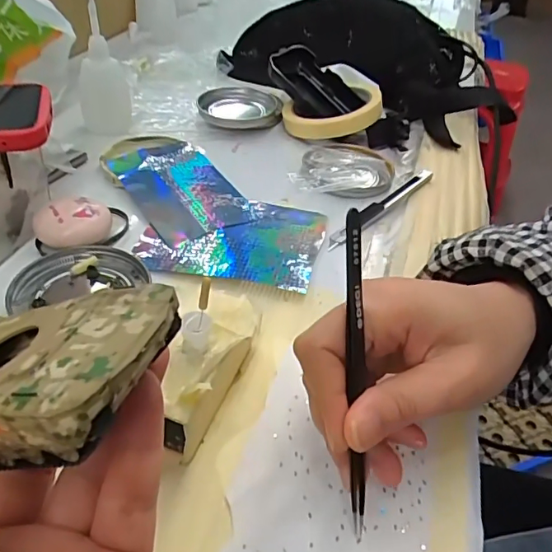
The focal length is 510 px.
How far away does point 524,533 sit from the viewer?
0.388m

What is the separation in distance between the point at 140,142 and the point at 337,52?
0.361 m

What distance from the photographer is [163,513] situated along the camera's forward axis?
0.702ft

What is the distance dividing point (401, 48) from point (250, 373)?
20.92 inches

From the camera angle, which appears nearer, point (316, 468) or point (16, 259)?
point (316, 468)

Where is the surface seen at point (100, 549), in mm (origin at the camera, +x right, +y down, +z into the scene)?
(-50, 77, 143)

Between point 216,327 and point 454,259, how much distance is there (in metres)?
0.134

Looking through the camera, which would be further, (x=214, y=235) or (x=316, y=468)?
(x=214, y=235)

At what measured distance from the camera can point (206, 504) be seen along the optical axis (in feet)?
0.712

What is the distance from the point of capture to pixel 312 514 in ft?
0.712

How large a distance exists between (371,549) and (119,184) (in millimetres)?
313

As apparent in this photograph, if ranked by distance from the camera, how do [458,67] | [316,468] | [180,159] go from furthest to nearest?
[458,67] → [180,159] → [316,468]

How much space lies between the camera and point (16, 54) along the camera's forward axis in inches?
16.85

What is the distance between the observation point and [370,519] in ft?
0.710

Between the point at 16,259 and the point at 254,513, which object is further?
the point at 16,259

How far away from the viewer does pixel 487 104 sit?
0.499m

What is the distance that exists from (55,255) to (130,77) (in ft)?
1.100

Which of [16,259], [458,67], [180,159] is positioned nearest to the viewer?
[16,259]

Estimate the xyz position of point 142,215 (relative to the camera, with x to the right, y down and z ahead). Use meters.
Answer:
(-0.098, -0.044, 0.372)

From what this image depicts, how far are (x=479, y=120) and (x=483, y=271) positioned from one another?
0.298 m

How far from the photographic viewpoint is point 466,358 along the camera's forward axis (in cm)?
20.9

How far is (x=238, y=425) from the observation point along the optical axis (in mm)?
248

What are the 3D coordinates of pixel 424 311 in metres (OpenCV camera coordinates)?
(0.062, 0.015, 0.209)
